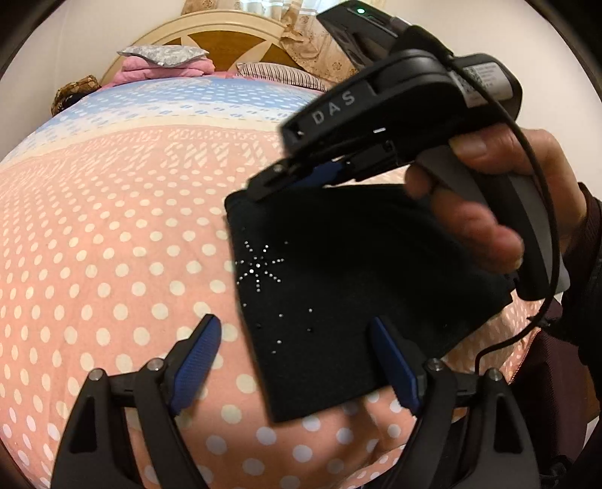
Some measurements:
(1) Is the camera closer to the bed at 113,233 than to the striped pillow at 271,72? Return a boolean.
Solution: True
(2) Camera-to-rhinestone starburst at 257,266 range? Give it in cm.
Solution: 14.0 centimeters.
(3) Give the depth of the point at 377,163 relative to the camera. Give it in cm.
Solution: 15.2 centimeters.
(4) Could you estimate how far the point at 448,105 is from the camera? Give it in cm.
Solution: 6.4 centimeters.
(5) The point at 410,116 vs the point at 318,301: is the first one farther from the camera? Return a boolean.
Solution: False
